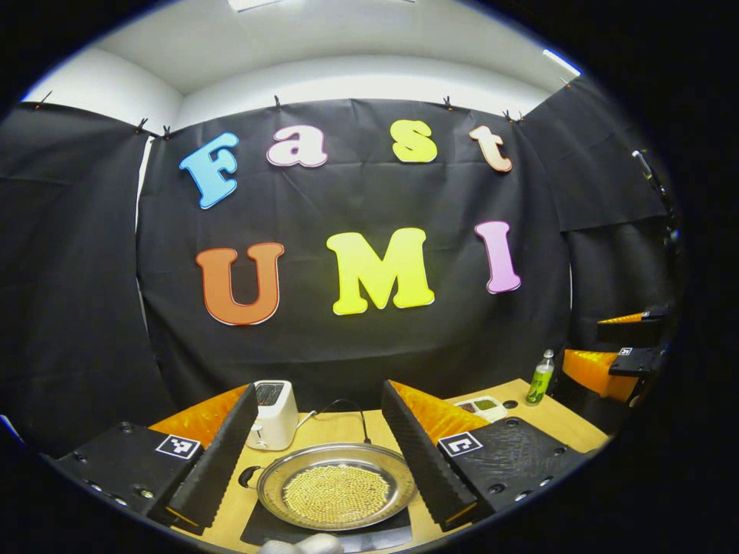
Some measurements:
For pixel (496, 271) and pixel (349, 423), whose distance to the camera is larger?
pixel (496, 271)

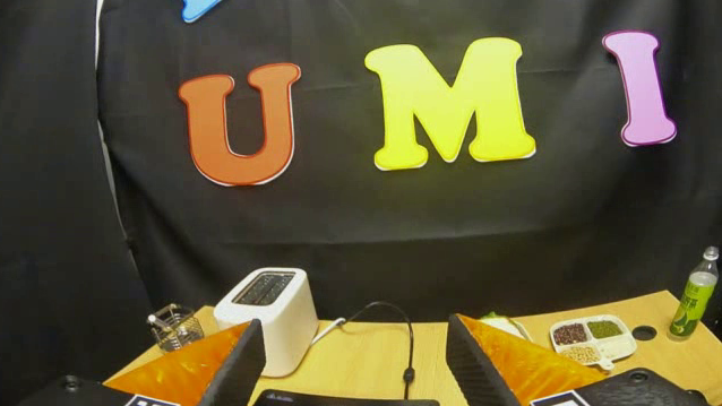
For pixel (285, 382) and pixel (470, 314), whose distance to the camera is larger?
pixel (470, 314)

